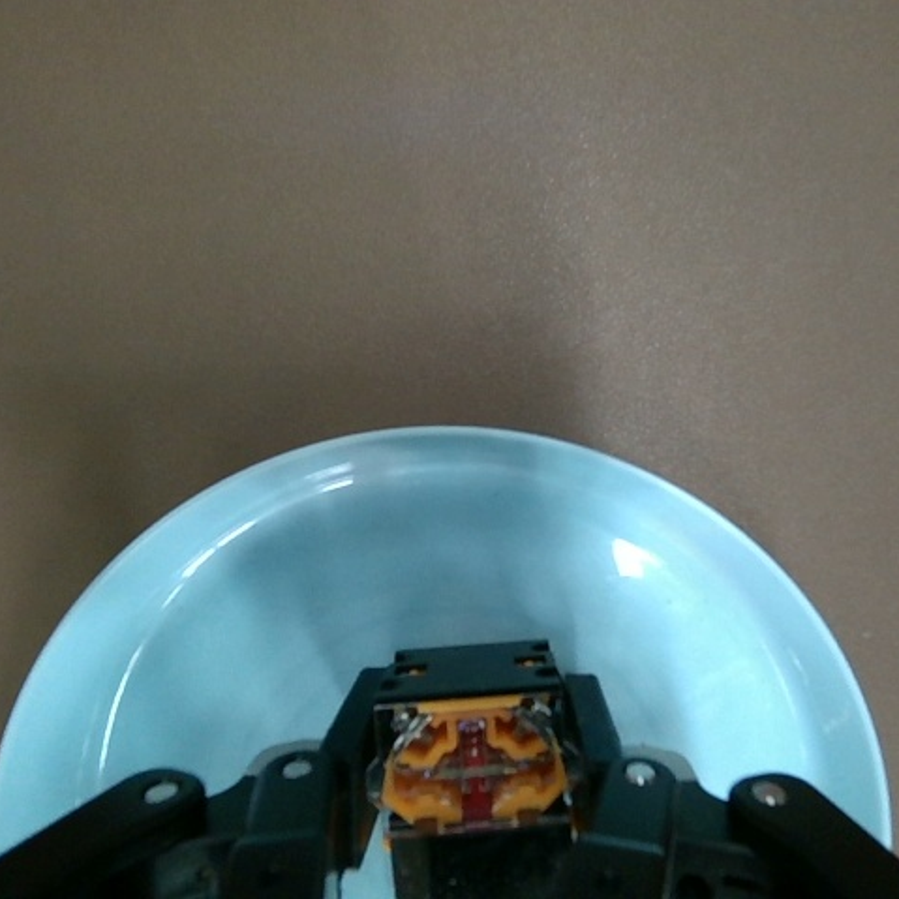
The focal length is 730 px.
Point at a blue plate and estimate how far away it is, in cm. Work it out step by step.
Location: (218, 644)
Opposite edges: (48, 645), (828, 632)
Size in the image = √((828 - 48)² + (645 - 632)²) = 780 px
Physical size ≈ 15.4 cm
Depth = focal length × physical size / size in the image = 730 × 15.4 / 780 = 14.4 cm
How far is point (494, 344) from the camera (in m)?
0.15
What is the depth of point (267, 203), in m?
0.15
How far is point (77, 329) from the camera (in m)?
0.15
